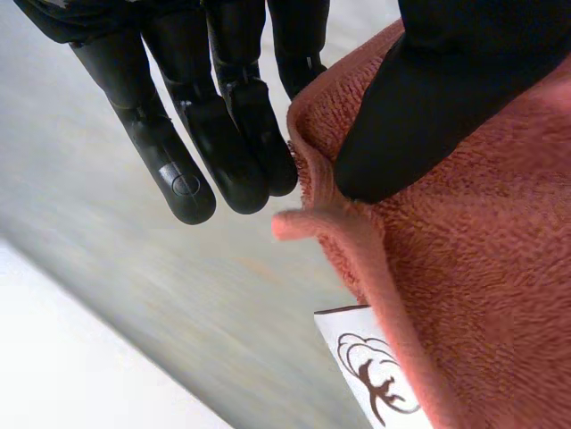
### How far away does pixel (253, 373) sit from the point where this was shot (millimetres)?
About 528 mm from the camera.

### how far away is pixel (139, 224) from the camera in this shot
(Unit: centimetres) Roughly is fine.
I'd estimate 61 cm.

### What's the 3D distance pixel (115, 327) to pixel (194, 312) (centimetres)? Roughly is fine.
That's roughly 15 cm.

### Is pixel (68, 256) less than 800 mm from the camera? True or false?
true

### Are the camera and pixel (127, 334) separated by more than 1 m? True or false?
false

